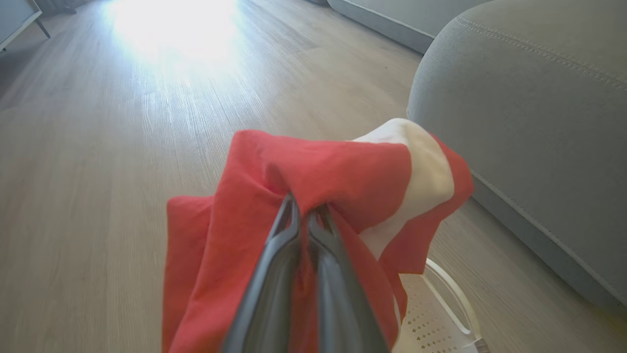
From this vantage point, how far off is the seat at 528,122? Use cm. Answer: 34.2 centimeters
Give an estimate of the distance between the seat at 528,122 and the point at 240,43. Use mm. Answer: 1266 millimeters
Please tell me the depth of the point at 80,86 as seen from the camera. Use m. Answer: 1.063 meters
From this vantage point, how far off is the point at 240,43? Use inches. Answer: 48.6 inches
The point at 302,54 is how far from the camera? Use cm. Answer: 110.3 centimeters
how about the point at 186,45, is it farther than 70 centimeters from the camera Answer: yep
